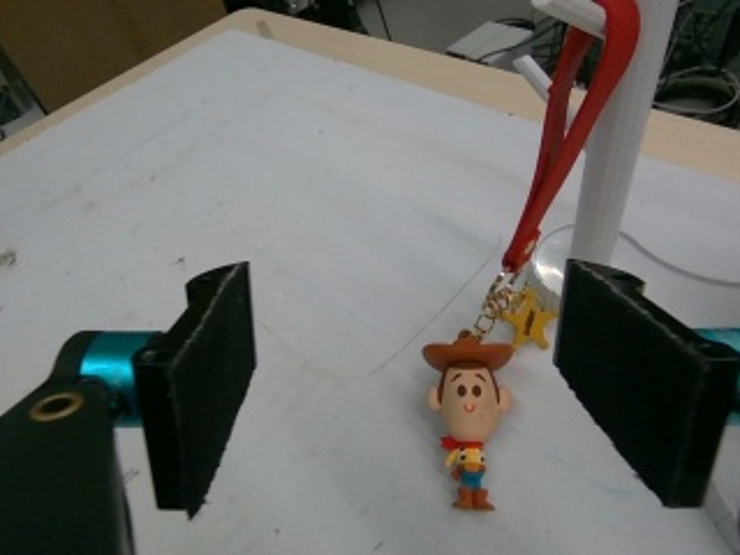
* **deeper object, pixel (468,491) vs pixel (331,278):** Pixel (331,278)
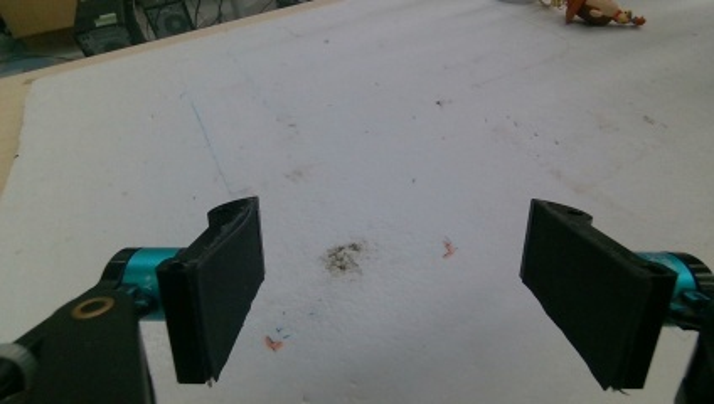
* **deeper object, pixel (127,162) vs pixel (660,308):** Pixel (127,162)
